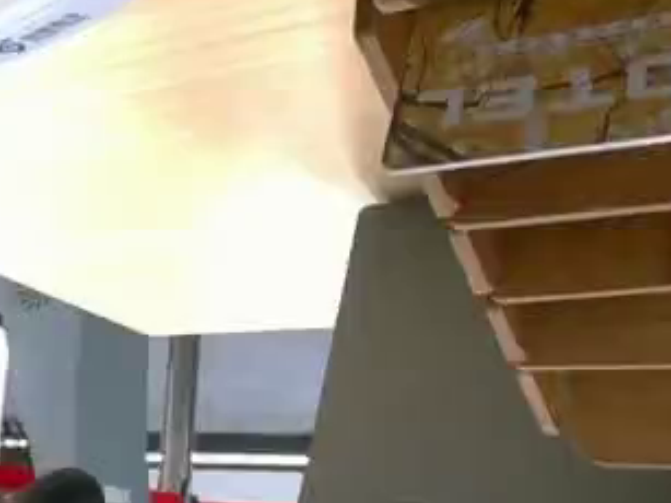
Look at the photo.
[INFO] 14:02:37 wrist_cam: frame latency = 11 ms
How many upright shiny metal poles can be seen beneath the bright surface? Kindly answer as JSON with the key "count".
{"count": 1}
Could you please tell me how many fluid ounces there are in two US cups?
There are 16 US fluid ounces in two US cups.
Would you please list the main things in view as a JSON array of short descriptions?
["brightly lit pale wooden surface", "yellow-gold patterned panel with pale lettering", "brown tiered structure", "dark grey flat panel", "upright metal pole", "white printed item at the top left", "red and black objects at the lower left"]
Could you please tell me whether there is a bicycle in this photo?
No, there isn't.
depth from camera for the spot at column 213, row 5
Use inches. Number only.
11.7
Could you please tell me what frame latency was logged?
11 ms
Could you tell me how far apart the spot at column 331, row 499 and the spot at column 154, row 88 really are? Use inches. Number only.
6.7
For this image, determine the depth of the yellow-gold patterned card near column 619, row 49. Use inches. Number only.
5.2
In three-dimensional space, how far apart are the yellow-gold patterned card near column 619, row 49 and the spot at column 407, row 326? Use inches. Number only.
10.7
